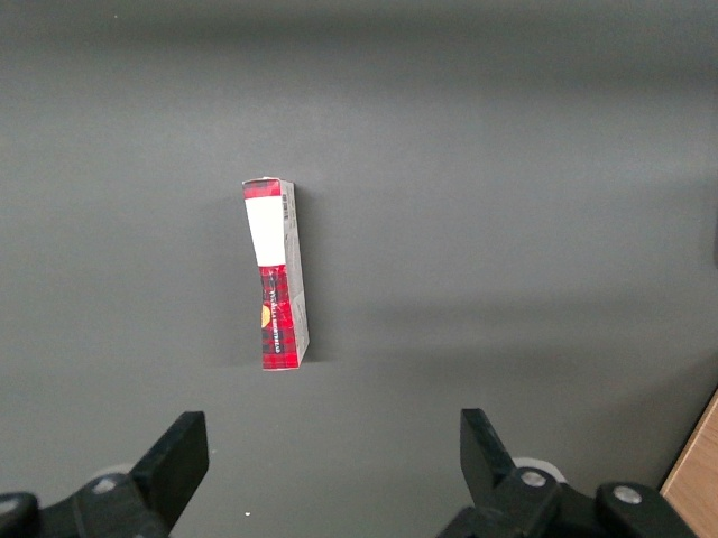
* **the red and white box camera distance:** 17.3 inches.
